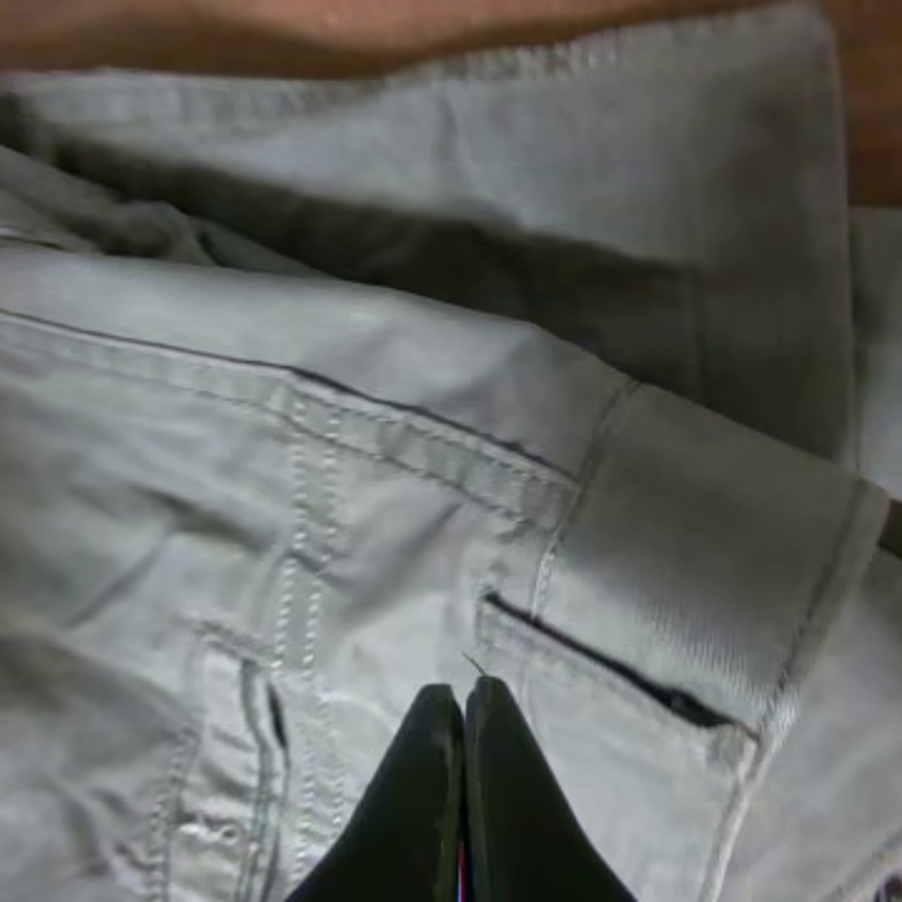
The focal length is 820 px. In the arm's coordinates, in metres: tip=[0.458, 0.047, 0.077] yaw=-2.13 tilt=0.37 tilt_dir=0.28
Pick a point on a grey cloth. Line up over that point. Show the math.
Grey cloth: pixel (367, 384)
Spot straight below the gripper: (562, 563)
Offset right in the picture ≈ -0.043 m
Offset up in the picture ≈ 0.033 m
Picture right, in the arm's axes = (cos(yaw), sin(yaw)) = (cos(-2.13), sin(-2.13)) = (-0.531, -0.848)
Picture up, in the arm's axes = (-sin(yaw), cos(yaw)) = (0.848, -0.531)
Move = offset right × picture right + offset up × picture up = -0.043 × (-0.531, -0.848) + 0.033 × (0.848, -0.531) = (0.051, 0.019) m
Goal = tip + move = (0.458, 0.047) + (0.051, 0.019) = (0.509, 0.066) m
Length of the move = √(0.051² + 0.019²) = 0.054 m
Lined up before the move (within 0.02 m)? 0.054 ≥ 0.02, so no
